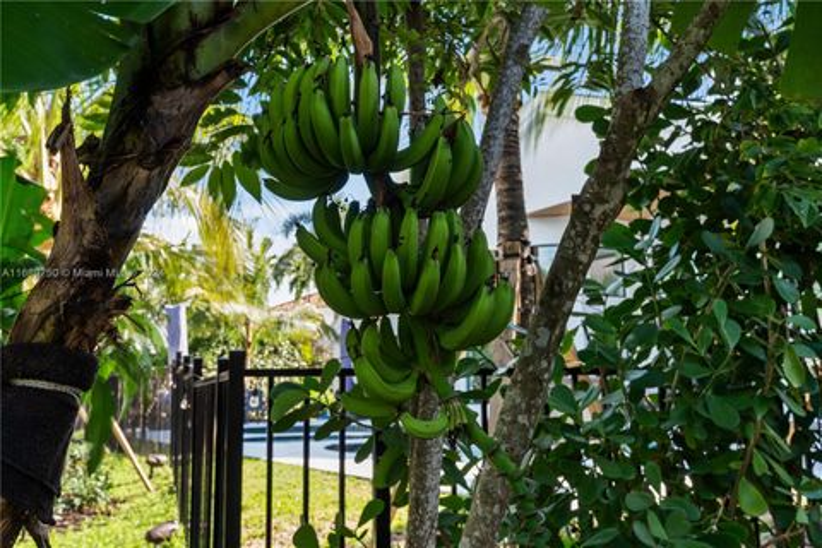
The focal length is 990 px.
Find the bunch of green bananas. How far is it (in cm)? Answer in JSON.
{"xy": [389, 242], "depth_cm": 157.5}
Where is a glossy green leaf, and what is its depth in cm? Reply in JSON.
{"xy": [98, 420], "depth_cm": 206.1}
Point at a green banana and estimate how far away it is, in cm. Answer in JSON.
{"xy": [307, 115], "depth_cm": 164.3}
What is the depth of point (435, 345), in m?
1.603
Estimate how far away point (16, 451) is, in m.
1.479
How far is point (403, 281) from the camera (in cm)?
159.3
